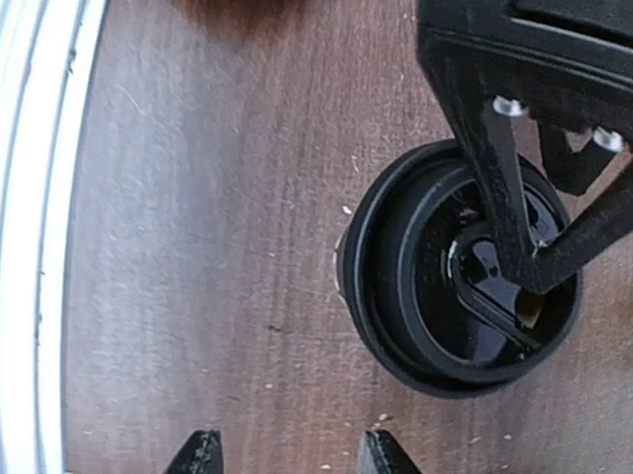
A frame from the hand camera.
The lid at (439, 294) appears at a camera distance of 0.13 metres.
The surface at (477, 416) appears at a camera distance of 0.26 metres.
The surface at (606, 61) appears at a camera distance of 0.06 metres.
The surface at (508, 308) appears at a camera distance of 0.14 metres.
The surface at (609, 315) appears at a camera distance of 0.28 metres.
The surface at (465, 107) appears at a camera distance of 0.10 metres.
